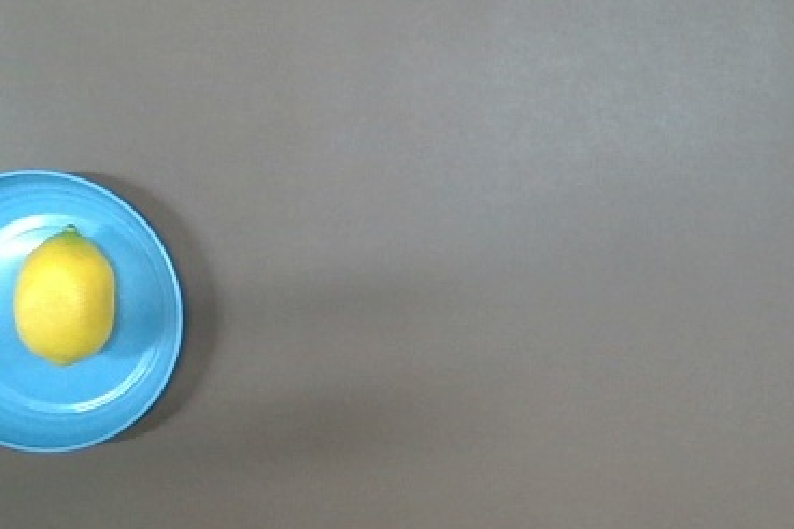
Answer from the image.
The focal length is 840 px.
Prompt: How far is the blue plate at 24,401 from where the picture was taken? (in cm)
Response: 59.2 cm

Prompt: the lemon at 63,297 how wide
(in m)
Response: 0.075 m

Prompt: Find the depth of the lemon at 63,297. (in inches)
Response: 21.0 in

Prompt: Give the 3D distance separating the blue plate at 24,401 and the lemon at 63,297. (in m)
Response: 0.111 m

